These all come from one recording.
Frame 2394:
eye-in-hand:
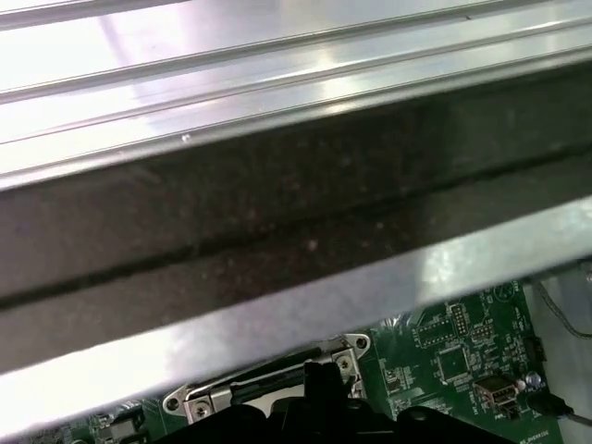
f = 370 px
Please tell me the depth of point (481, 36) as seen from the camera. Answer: about 21.9 cm
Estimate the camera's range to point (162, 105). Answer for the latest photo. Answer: about 19.4 cm
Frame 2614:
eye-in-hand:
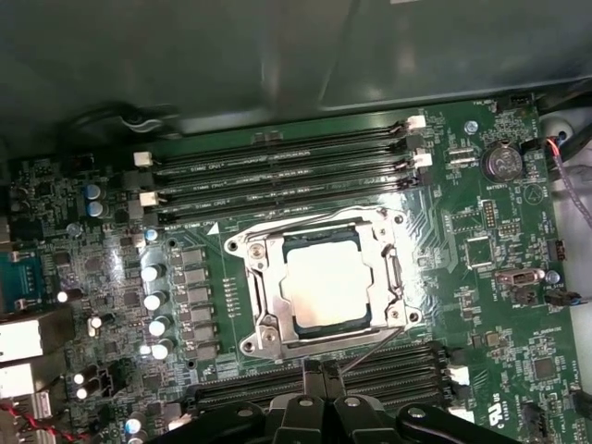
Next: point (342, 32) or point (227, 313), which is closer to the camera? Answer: point (342, 32)
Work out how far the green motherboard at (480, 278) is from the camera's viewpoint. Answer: about 21.1 cm
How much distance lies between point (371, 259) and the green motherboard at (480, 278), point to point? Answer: about 6.8 cm
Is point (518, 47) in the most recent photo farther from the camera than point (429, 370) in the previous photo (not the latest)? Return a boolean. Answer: false
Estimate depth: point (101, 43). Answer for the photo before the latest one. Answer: about 19.0 cm
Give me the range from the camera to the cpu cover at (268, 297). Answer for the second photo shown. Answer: about 19.6 cm
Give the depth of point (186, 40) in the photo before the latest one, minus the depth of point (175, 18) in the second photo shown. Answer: 9.1 cm
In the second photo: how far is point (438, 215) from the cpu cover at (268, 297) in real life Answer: about 10.7 cm
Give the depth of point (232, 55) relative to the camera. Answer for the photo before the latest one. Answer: about 20.0 cm
